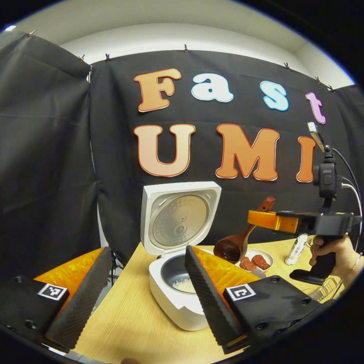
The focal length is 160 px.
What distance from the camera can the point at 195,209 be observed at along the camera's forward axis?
44.8 centimetres

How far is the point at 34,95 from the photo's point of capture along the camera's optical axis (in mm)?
378

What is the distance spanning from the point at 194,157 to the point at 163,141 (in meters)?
0.195

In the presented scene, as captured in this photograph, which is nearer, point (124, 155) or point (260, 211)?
point (260, 211)

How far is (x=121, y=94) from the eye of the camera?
811 millimetres

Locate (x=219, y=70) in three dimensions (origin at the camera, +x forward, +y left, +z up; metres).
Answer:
(0.760, -0.281, 0.776)

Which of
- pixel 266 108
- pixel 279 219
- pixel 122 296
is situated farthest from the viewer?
pixel 266 108

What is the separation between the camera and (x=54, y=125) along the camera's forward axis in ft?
1.768

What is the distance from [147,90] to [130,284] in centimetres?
109.7

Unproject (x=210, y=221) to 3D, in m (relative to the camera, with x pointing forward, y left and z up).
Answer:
(0.501, -0.095, -0.143)

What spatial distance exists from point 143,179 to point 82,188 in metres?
0.350

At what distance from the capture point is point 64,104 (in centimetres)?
58.7

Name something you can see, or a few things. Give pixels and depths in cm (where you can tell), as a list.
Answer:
- white rice cooker (178, 302): 27.0 cm
- pale wooden desk (127, 319)
- wooden spoon (239, 242): 32.7 cm
- white plate (267, 256): 61.6 cm

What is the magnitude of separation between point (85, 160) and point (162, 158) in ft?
1.435

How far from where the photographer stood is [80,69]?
65.0cm

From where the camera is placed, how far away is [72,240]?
2.069 feet

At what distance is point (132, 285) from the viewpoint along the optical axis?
1.470 feet

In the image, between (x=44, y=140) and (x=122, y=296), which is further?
(x=44, y=140)
